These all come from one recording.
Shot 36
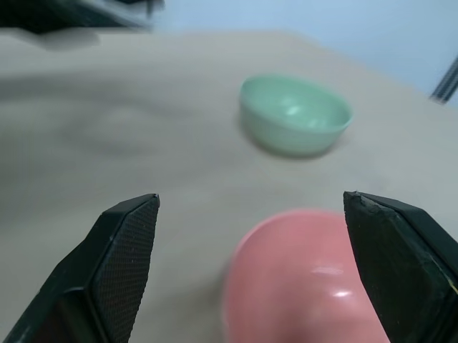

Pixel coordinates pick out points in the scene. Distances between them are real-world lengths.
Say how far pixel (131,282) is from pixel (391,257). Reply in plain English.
The real-world distance between pixel (131,282) and pixel (391,257) is approximately 0.067 m.
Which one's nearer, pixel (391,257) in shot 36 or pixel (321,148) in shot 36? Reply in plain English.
Between pixel (321,148) in shot 36 and pixel (391,257) in shot 36, the nearer to the camera turns out to be pixel (391,257) in shot 36.
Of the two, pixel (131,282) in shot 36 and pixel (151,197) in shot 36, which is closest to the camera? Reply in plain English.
Comparing pixel (131,282) in shot 36 with pixel (151,197) in shot 36, the nearer to the camera is pixel (131,282) in shot 36.
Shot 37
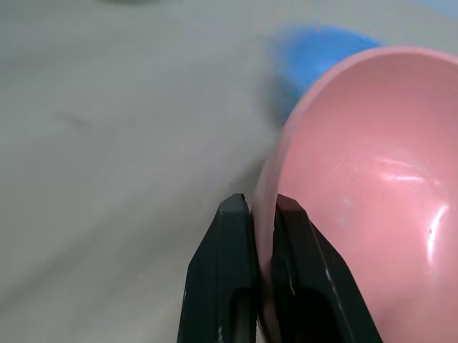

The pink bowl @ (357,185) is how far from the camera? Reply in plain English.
The distance between the camera and the pink bowl @ (357,185) comes out to 0.136 m.
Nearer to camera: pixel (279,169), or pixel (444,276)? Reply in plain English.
Between pixel (279,169) and pixel (444,276), the lens is nearest to pixel (279,169).
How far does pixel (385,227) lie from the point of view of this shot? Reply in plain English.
Relative to the camera, pixel (385,227) sits at a depth of 0.138 m.
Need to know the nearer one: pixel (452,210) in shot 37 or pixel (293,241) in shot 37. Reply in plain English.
Between pixel (452,210) in shot 37 and pixel (293,241) in shot 37, the one more in the foreground is pixel (293,241) in shot 37.
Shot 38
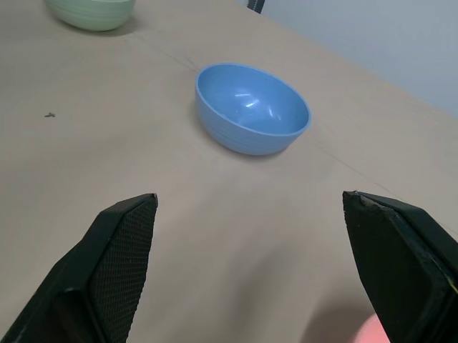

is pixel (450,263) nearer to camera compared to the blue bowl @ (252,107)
Yes.
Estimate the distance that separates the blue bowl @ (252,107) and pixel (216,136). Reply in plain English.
The blue bowl @ (252,107) and pixel (216,136) sit about 0.080 m from each other.
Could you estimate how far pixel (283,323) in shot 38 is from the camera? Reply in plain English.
By my estimate, pixel (283,323) in shot 38 is 0.190 m from the camera.
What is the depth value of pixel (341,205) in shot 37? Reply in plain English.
Measured from the camera, pixel (341,205) in shot 37 is 0.132 m away.
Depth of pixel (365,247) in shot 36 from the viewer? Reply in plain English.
By my estimate, pixel (365,247) in shot 36 is 0.083 m from the camera.
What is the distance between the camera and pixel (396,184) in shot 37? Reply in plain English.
Pixel (396,184) in shot 37 lies at roughly 0.142 m from the camera.
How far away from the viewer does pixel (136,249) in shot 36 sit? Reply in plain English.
The camera sees pixel (136,249) in shot 36 at a depth of 0.078 m.
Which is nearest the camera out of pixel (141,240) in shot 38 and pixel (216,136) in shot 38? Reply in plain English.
Between pixel (141,240) in shot 38 and pixel (216,136) in shot 38, the lens is nearest to pixel (141,240) in shot 38.
